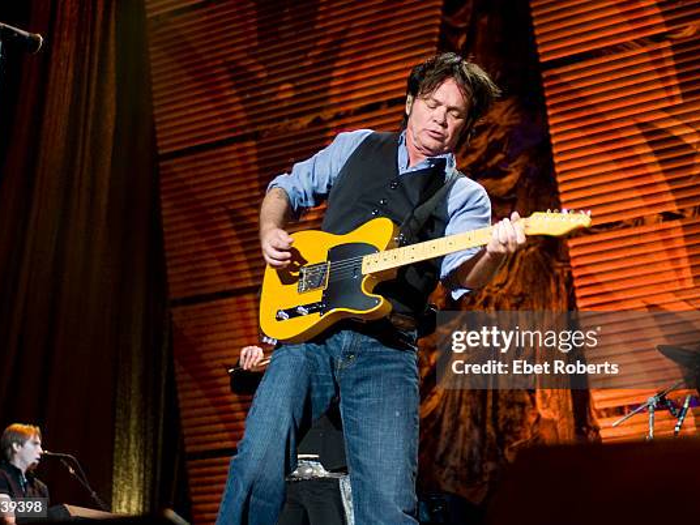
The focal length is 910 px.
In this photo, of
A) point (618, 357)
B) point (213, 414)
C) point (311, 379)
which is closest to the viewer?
point (311, 379)

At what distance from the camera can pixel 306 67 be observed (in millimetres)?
5571

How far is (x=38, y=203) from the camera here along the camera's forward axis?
18.6 ft

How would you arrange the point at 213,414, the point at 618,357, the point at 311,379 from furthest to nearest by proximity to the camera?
the point at 213,414 > the point at 618,357 > the point at 311,379

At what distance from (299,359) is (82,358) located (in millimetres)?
3170

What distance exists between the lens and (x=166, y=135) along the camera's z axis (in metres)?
5.95

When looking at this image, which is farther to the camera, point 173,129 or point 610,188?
point 173,129

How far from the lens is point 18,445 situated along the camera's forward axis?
5.03 m

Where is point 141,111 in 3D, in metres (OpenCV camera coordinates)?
(-1.39, -1.01, 6.09)

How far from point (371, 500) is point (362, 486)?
0.05 metres

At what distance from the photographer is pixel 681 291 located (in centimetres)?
445

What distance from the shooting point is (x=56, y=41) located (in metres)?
5.90

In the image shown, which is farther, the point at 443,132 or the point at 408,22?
the point at 408,22

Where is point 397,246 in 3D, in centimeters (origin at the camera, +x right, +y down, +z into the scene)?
(15, -5, 281)

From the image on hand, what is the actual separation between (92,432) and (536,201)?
297 centimetres

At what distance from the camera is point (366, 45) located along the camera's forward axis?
542 centimetres

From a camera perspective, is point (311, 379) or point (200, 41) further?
point (200, 41)

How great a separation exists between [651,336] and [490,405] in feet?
2.99

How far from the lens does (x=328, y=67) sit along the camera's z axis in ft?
18.1

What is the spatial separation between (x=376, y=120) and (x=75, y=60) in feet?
6.81

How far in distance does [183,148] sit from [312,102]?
96 centimetres

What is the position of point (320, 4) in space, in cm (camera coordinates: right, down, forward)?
(-18, -158, 558)

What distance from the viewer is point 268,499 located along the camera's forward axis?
99.9 inches
